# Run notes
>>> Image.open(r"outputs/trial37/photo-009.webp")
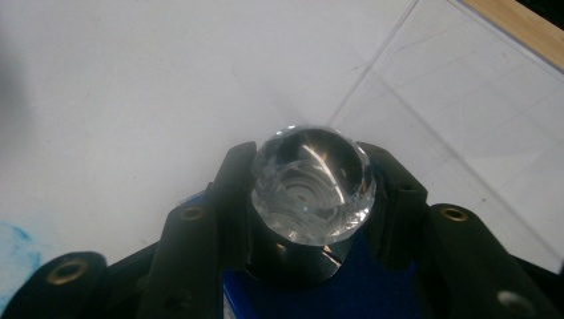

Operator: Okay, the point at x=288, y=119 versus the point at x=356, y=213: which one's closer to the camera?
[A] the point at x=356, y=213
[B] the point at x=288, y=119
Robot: A
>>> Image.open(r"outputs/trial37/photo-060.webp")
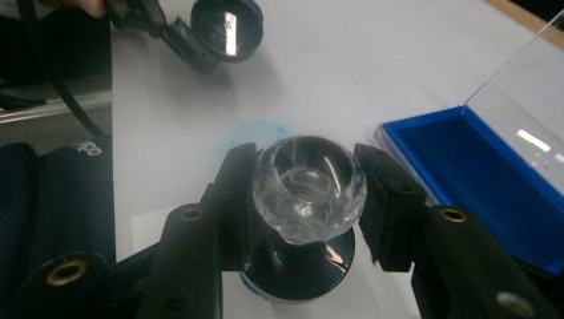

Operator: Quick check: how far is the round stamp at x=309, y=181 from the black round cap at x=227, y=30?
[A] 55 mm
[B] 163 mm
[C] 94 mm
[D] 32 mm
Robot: B
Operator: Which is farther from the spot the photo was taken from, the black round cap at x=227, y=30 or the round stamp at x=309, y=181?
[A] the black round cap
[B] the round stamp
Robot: A
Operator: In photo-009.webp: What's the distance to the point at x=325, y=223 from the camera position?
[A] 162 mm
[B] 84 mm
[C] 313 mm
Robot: B
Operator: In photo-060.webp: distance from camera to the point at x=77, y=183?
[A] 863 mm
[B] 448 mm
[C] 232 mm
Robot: C
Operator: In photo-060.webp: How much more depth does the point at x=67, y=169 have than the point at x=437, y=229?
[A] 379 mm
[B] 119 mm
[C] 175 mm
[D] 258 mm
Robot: C
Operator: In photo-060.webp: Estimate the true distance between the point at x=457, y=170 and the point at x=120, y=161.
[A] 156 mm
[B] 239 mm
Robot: B
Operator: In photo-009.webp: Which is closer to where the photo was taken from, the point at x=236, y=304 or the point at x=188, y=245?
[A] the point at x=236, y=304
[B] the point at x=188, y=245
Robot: B
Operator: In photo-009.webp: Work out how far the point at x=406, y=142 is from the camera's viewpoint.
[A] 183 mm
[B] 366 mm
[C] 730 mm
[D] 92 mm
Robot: A
